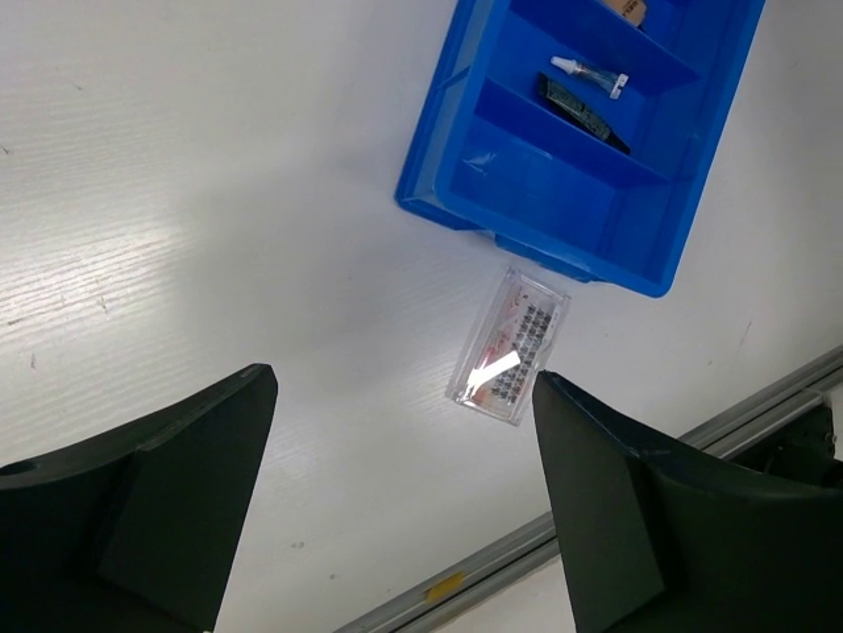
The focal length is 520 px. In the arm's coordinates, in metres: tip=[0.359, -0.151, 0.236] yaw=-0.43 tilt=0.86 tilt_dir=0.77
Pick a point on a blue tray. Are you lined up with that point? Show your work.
Blue tray: at (495, 165)
Going straight down, the gripper lands at: (288, 316)
Error right in the picture: about 0.155 m
Error up in the picture: about 0.111 m
Picture right, in the arm's axes = (cos(yaw), sin(yaw)) = (cos(-0.43), sin(-0.43)) = (0.909, -0.417)
Picture up, in the arm's axes = (-sin(yaw), cos(yaw)) = (0.417, 0.909)
Move = error right * picture right + error up * picture up = 0.155 * (0.909, -0.417) + 0.111 * (0.417, 0.909) = (0.187, 0.036) m
Goal = tip + move = (0.359, -0.151) + (0.187, 0.036) = (0.546, -0.115) m
Distance to move = sqrt(0.187^2 + 0.036^2) = 0.190 m
Lined up (within 0.02 m)? 0.190 >= 0.02, so no
